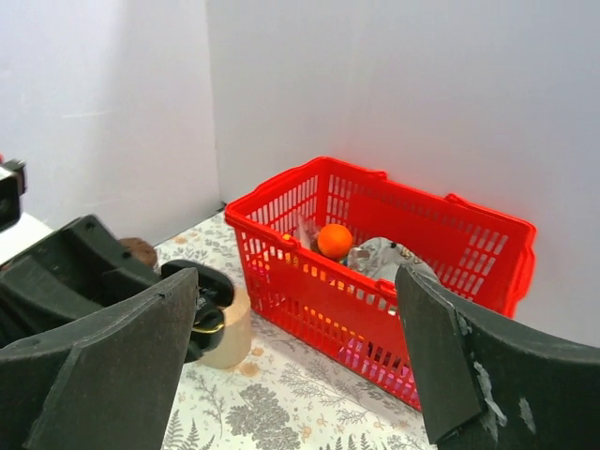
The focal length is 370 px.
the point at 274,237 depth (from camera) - 55 cm.
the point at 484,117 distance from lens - 62 cm.
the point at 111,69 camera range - 72 cm.
